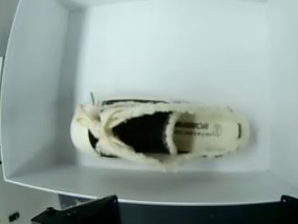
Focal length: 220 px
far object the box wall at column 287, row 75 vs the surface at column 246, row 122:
the surface at column 246, row 122
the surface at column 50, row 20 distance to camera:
13.4 inches
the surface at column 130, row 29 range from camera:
14.4 inches
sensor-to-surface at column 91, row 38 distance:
15.0 inches
